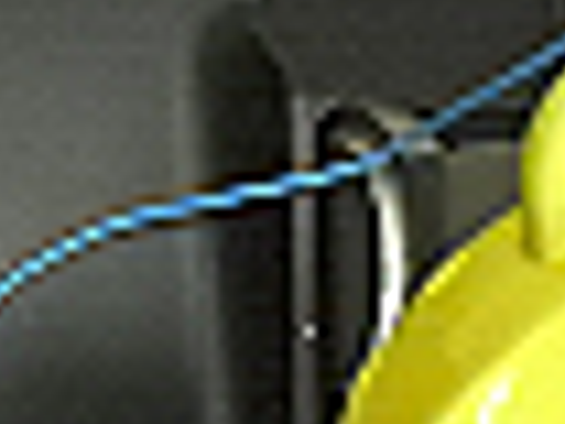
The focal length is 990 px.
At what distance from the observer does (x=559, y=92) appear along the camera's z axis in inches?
4.92

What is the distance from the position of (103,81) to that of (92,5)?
0.117ft

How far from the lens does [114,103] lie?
41.6 cm

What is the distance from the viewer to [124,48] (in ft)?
1.390

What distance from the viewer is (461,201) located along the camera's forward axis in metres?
0.335

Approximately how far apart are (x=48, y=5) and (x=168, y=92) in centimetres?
6.5

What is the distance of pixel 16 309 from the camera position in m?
0.382

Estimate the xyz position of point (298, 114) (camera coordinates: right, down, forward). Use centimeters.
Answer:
(0.5, -3.9, 39.5)

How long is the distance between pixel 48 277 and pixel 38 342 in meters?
0.026

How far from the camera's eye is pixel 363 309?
37.0 cm

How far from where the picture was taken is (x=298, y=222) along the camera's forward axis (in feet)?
1.286

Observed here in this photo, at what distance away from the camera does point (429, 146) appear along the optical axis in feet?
1.185

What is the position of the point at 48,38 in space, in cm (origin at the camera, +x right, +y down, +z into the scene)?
(-10.1, -7.5, 41.3)

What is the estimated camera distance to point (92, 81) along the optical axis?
16.36 inches

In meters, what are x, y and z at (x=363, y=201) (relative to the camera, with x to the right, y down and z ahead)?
(0.029, -0.004, 0.370)
